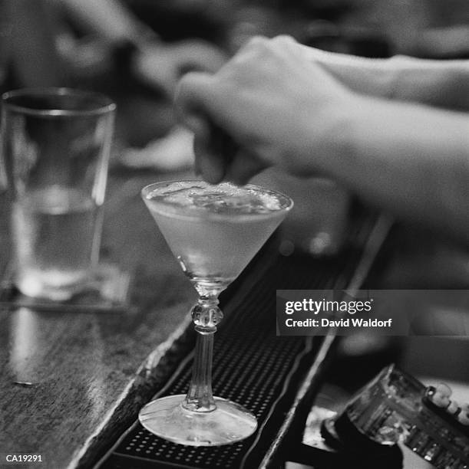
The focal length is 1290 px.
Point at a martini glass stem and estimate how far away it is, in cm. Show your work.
Position in the image: (203, 355)
Edges: (198, 411), (207, 296)
Apparent span = sqrt((207 - 198)^2 + (411 - 296)^2) = 115 px
Actual span: about 7.1 cm
Distance from the camera = focal length * actual span / apparent span = 1290 * 7.1 / 115 = 79.6 cm
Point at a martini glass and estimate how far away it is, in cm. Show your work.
Position in the image: (210, 268)
Edges: (196, 445), (217, 185)
Apparent span = sqrt((217 - 196)^2 + (445 - 185)^2) = 261 px
Actual span: about 15.8 cm
Distance from the camera = focal length * actual span / apparent span = 1290 * 15.8 / 261 = 78.1 cm
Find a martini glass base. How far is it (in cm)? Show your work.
Position in the image: (197, 423)
Edges: (139, 417), (255, 426)
Apparent span = sqrt((255 - 139)^2 + (426 - 417)^2) = 116 px
Actual span: about 7.2 cm
Distance from the camera = focal length * actual span / apparent span = 1290 * 7.2 / 116 = 80.1 cm
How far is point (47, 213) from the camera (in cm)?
94.1
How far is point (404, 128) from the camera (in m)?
0.674
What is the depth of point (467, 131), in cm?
66.5
